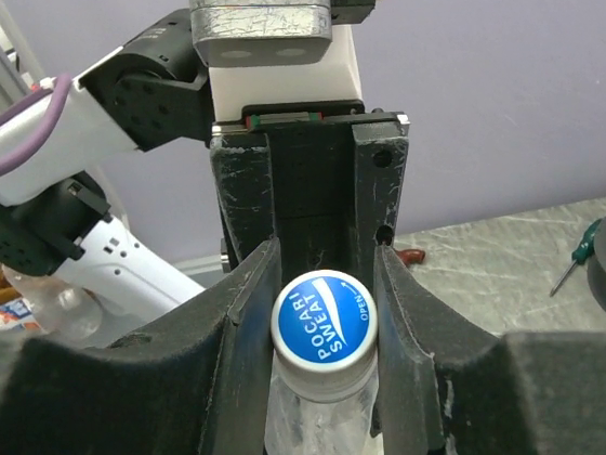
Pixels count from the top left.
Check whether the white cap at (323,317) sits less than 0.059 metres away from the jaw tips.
Yes.
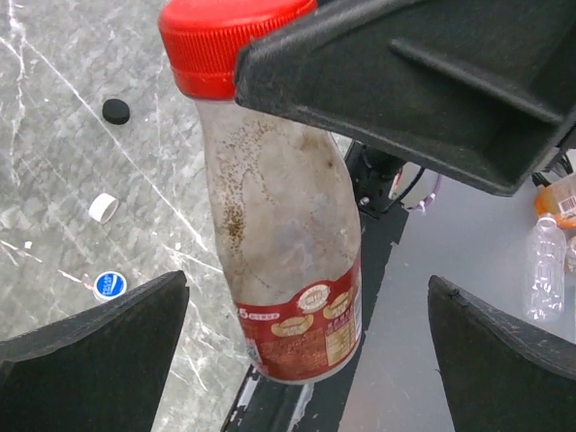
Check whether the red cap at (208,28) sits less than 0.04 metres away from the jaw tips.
No.
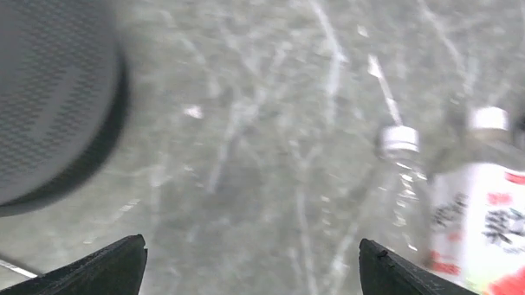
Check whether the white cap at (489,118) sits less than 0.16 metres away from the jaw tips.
No.
